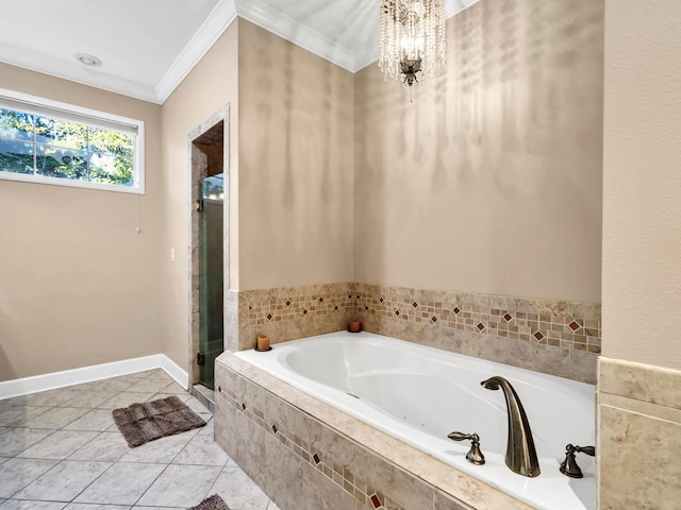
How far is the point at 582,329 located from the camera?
1582 millimetres

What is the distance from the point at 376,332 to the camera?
8.43ft

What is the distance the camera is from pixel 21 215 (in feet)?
9.02

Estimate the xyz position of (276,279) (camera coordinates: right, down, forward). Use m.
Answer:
(-0.45, 0.17, 2.30)

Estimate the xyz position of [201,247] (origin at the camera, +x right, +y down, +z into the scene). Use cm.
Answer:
(-116, -7, 278)

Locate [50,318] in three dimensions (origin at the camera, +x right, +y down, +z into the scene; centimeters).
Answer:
(-251, 55, 287)

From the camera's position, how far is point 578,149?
1599 mm

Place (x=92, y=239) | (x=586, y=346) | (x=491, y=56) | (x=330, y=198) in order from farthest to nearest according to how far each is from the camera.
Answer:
1. (x=92, y=239)
2. (x=330, y=198)
3. (x=491, y=56)
4. (x=586, y=346)

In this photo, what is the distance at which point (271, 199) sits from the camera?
89.2 inches

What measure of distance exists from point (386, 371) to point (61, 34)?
134 inches

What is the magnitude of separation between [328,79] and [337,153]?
0.57 m

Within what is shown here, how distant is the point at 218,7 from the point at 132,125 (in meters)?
1.75

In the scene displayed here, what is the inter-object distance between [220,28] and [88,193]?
6.40 ft

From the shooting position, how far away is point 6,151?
2754 mm

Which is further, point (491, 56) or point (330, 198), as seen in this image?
point (330, 198)

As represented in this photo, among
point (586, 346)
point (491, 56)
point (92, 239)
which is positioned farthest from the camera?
point (92, 239)

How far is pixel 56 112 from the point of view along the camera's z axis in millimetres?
2967

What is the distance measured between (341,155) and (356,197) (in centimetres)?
35

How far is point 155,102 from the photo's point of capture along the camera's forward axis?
338 cm

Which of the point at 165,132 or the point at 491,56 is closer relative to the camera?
the point at 491,56

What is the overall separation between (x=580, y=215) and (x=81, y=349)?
12.9 feet

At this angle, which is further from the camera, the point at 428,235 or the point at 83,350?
the point at 83,350

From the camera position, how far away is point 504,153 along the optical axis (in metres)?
1.84
